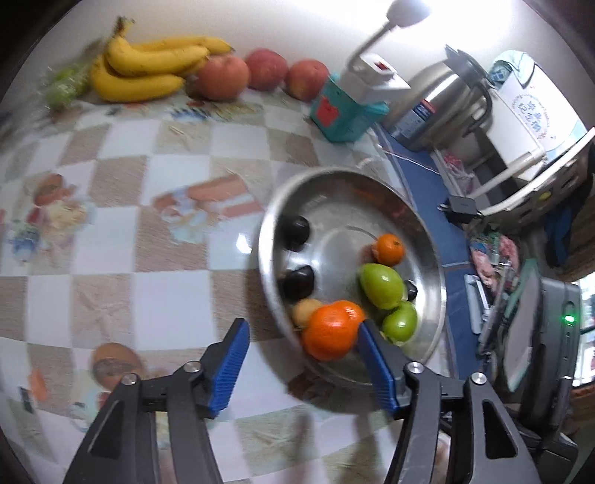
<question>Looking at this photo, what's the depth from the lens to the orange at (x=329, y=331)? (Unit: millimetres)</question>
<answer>141mm</answer>
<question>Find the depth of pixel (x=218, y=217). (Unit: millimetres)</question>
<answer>193mm</answer>
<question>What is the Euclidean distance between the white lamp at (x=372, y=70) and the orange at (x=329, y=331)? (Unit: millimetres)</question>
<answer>258mm</answer>
